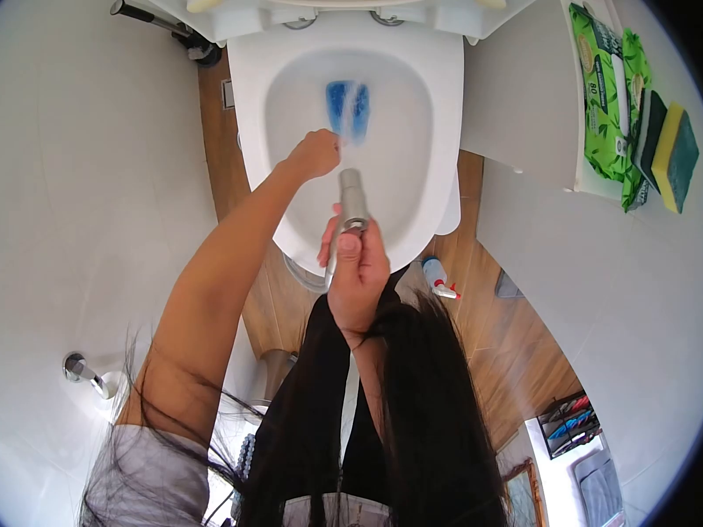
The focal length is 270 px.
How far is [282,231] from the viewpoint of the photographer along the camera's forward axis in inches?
18.28

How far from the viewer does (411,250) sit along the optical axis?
475 mm

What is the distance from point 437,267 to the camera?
889 mm

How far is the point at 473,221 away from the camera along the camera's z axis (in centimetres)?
84.7

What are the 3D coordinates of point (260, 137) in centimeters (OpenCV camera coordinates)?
(-14.3, -20.4, 38.2)

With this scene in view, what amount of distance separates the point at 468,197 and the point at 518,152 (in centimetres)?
24.2

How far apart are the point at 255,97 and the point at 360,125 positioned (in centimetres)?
25.1

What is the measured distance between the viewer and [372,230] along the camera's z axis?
0.242m

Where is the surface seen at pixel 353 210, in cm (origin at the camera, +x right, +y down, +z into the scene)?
(0.2, -4.2, 21.2)

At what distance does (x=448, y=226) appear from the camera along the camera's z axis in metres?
0.702

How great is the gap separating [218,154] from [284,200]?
1.962 feet

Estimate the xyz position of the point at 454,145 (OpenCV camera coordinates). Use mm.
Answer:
(173, -191, 388)

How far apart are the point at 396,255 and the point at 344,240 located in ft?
0.877

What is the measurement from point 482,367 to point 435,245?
2.585 feet

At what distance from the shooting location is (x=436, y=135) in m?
0.383

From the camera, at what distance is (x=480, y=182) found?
78.9 cm

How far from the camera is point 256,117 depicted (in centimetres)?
36.4
